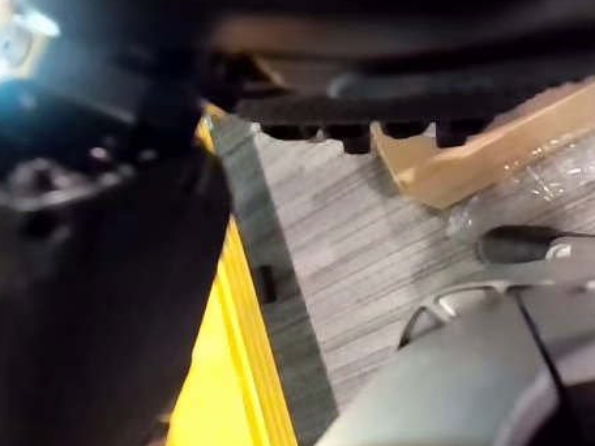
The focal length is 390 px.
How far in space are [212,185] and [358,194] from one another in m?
0.658

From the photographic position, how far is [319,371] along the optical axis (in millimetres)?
724

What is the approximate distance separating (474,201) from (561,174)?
126mm

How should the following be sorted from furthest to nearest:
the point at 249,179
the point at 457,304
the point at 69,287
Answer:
1. the point at 249,179
2. the point at 457,304
3. the point at 69,287

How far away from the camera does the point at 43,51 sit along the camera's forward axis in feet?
0.157

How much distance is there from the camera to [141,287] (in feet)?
0.162

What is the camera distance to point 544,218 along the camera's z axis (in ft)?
1.803

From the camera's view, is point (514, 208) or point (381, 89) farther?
point (514, 208)

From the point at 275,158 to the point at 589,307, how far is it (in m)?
0.712

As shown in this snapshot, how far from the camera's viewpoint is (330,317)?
71.8 centimetres

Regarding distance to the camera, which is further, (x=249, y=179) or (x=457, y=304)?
(x=249, y=179)

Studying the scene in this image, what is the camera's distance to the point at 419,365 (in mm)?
124

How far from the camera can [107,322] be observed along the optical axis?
0.153 feet

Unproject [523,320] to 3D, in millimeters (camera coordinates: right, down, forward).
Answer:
(74, 32, 125)

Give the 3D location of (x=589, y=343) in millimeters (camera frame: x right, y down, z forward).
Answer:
(80, 33, 103)

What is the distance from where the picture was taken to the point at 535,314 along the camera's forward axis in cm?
12.4

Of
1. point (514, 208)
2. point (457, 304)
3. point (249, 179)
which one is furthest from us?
point (249, 179)

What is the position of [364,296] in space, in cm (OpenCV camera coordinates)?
(11.8, 12.9, 68.7)

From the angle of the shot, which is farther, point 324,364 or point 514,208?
point 324,364

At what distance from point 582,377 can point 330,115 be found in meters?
0.091

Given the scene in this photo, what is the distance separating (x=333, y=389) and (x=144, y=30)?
0.736 metres

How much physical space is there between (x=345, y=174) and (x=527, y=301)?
1.955ft

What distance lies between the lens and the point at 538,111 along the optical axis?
388mm
